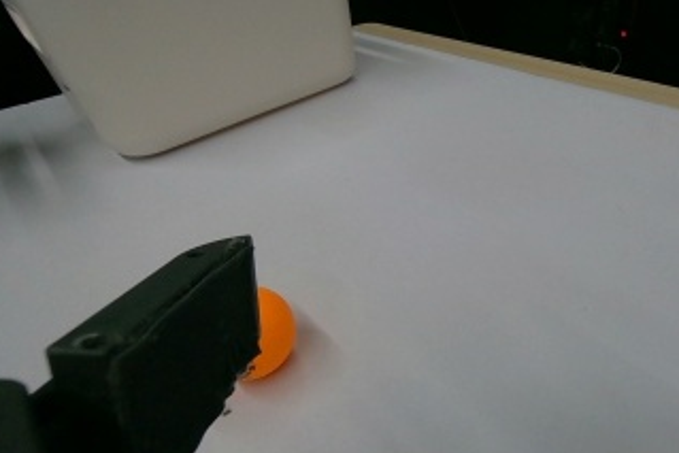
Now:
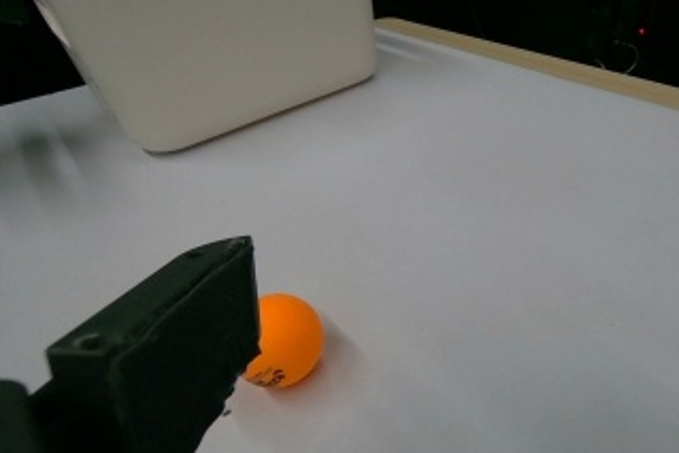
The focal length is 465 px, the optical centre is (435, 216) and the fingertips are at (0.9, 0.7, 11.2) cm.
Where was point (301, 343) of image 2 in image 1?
[275, 336]
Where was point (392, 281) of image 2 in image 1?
[370, 275]
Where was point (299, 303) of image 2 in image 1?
[273, 296]
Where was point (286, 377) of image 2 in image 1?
[257, 368]
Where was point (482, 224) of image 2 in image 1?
[462, 220]
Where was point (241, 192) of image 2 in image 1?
[221, 193]
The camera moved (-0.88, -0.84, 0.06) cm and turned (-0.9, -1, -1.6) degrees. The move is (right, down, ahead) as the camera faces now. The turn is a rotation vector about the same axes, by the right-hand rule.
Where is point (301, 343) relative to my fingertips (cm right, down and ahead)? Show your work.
In image 1: (275, 336)
Lens distortion: small
Corrected for the turn = (275, 336) rotated by (0.9, 1, 1.6) degrees = (281, 323)
Disparity in x = 281 - 301 = -20 px
Pixels from centre = 281 - 435 = -154 px
Depth = (focal length × move right - pixels from centre × move ahead) / disparity = (465 × (-0.88) - (-154) × 0.06) / (-20) = (-409.2 - (-9.24)) / (-20) = -399.96 / (-20) = 20.0 cm
Right of the camera = (x - centre x) × depth / focal length = (301 - 435) × 20.0 / 465 = -5.8 cm
Down from the camera = (y - centre y) × depth / focal length = (343 - 216) × 20.0 / 465 = 5.5 cm
Offset = (right, down, depth) - fingertips = (-5.8, 5.5, 20.0) - (0.9, 0.7, 11.2) = (-6.7, 4.8, 8.8) cm
Between the fingers? no
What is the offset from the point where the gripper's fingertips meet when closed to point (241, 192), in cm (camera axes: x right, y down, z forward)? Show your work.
In image 1: (221, 193)
Lens distortion: small
Corrected for the turn = (221, 193) rotated by (0.9, 1, 1.6) degrees = (231, 180)
Disparity in y = 180 - 192 = -12 px
Pixels from centre = 180 - 216 = -36 px
Depth = (focal length × move down - pixels from centre × move ahead) / disparity = (465 × (-0.84) - (-36) × 0.06) / (-12) = (-390.6 - (-2.16)) / (-12) = -388.44 / (-12) = 32.4 cm
Right of the camera = (x - centre x) × depth / focal length = (241 - 435) × 32.4 / 465 = -13.5 cm
Down from the camera = (y - centre y) × depth / focal length = (192 - 216) × 32.4 / 465 = -1.7 cm
Offset = (right, down, depth) - fingertips = (-13.5, -1.7, 32.4) - (0.9, 0.7, 11.2) = (-14.4, -2.4, 21.2) cm
Between the fingers? no
